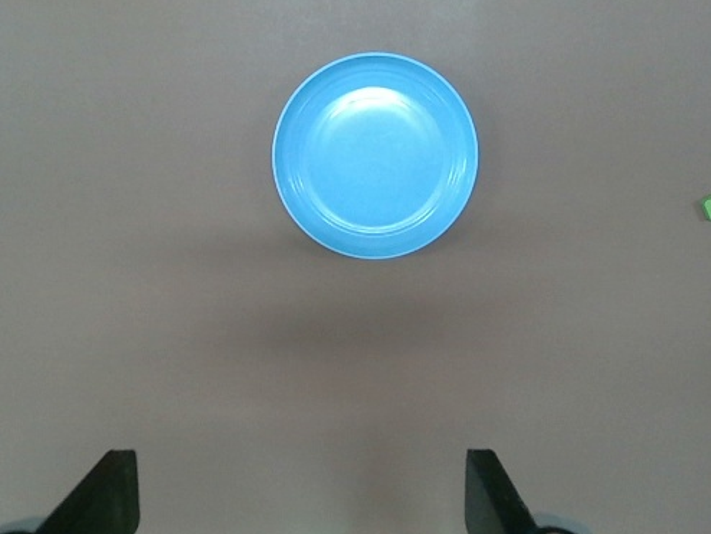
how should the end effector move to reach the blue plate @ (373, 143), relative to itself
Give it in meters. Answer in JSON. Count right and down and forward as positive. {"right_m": 0.044, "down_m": -0.134, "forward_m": 0.399}
